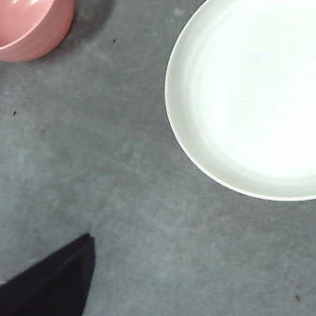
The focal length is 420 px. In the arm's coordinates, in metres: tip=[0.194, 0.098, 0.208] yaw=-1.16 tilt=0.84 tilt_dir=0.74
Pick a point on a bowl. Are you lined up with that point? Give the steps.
Bowl: pixel (15, 2)
Where the gripper would land, going straight down: (301, 293)
Error right in the image ≈ -0.268 m
Error up in the image ≈ 0.292 m
Image right, in the arm's axes = (cos(yaw), sin(yaw)) = (cos(-1.16), sin(-1.16)) = (0.399, -0.917)
Image up, in the arm's axes = (-sin(yaw), cos(yaw)) = (0.917, 0.399)
Move = error right × image right + error up × image up = -0.268 × (0.399, -0.917) + 0.292 × (0.917, 0.399) = (0.161, 0.362) m
New position = tip + move = (0.194, 0.098) + (0.161, 0.362) = (0.355, 0.460) m
Distance to move = √(0.161² + 0.362²) = 0.396 m
Lined up (within 0.02 m)? 0.396 ≥ 0.02, so no
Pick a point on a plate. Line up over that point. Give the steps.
Plate: pixel (301, 77)
Where the gripper would land, going straight down: (301, 293)
Error right in the image ≈ 0.016 m
Error up in the image ≈ 0.164 m
Image right, in the arm's axes = (cos(yaw), sin(yaw)) = (cos(-1.16), sin(-1.16)) = (0.399, -0.917)
Image up, in the arm's axes = (-sin(yaw), cos(yaw)) = (0.917, 0.399)
Move = error right × image right + error up × image up = 0.016 × (0.399, -0.917) + 0.164 × (0.917, 0.399) = (0.157, 0.051) m
New position = tip + move = (0.194, 0.098) + (0.157, 0.051) = (0.351, 0.149) m
Distance to move = √(0.157² + 0.051²) = 0.165 m
Lined up to begin with (within 0.02 m)? 0.165 ≥ 0.02, so no
